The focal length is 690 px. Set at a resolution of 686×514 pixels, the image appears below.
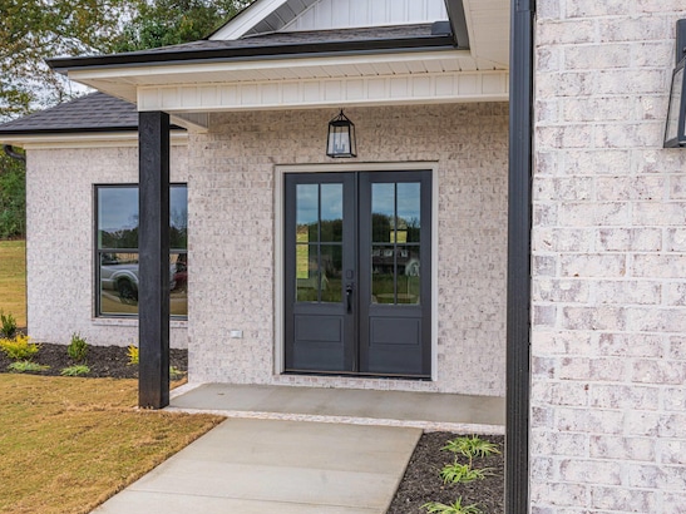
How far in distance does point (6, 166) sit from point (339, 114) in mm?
21618

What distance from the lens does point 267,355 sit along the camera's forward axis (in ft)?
24.5

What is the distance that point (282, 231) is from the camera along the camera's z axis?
753 centimetres

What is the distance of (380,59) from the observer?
17.6ft

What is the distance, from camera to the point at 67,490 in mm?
4378

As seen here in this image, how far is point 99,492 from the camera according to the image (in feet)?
14.3

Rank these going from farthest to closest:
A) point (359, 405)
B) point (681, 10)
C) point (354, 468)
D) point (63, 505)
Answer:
1. point (359, 405)
2. point (354, 468)
3. point (63, 505)
4. point (681, 10)

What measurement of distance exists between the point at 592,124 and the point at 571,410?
904 millimetres

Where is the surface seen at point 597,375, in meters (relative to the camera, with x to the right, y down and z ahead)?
(0.80, 0.37, 2.18)

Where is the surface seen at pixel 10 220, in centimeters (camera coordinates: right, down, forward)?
(-1090, -121, 2267)

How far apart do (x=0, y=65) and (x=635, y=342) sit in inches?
987

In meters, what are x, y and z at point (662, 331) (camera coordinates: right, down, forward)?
(0.99, 0.23, 2.15)

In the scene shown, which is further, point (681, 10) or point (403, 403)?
point (403, 403)

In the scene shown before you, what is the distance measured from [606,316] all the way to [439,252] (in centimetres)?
485

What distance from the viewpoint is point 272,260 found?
7.41 meters

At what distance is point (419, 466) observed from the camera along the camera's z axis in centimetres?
492

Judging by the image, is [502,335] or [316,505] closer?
[316,505]

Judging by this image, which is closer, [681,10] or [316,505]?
[681,10]

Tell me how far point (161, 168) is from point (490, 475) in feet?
12.5

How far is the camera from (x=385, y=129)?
7.11 m

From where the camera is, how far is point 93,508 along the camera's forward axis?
13.4 feet

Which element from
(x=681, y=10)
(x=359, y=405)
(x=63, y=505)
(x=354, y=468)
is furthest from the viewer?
(x=359, y=405)

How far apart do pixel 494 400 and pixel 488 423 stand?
84 centimetres
